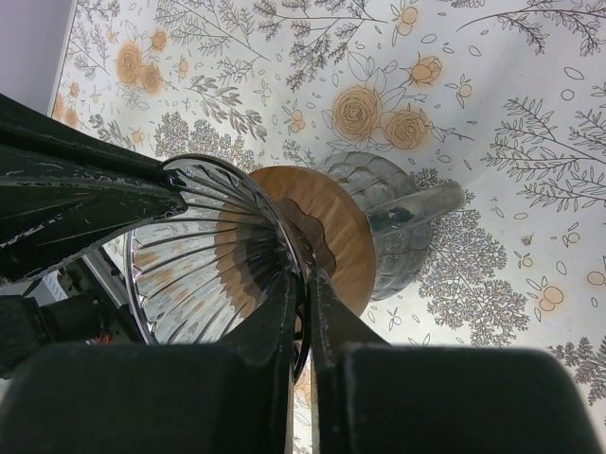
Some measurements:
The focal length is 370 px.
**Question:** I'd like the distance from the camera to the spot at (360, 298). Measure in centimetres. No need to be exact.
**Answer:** 18

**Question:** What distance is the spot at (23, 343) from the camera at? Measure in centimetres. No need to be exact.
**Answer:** 40

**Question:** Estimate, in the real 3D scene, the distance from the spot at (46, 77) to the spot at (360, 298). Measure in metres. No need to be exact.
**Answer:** 0.61

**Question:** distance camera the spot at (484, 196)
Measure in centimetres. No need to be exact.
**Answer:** 24

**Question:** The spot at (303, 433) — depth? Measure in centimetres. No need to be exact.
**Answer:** 35

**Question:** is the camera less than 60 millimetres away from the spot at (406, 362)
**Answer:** Yes.

